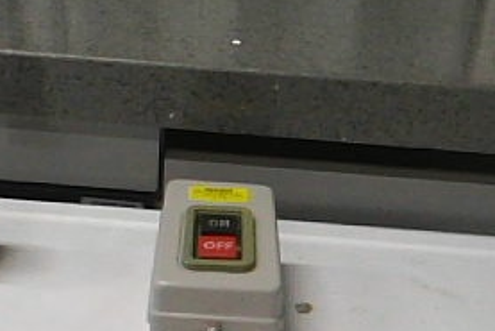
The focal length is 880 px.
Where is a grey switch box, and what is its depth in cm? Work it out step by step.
Location: (217, 276)
Edges: (152, 274), (281, 281)
Apparent span = sqrt((281 - 152)**2 + (281 - 274)**2) = 129 px
Real span ~ 5.6 cm
Depth = focal length * real span / apparent span = 880 * 5.6 / 129 = 38.2 cm
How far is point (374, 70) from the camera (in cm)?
49.4
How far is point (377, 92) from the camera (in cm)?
48.0
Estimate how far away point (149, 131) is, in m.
0.517
